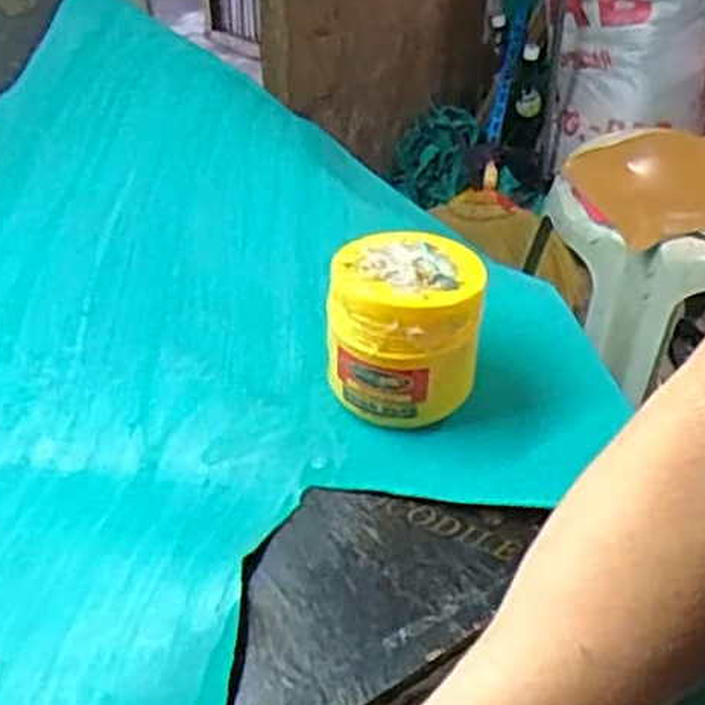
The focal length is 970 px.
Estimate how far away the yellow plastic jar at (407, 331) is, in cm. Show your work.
Opposite edges: (406, 231), (406, 430)
Physical size ≈ 12.6 cm
Apparent size = 430 - 231 = 199 px
Depth = focal length · physical size / apparent size = 970 · 12.6 / 199 = 61.4 cm
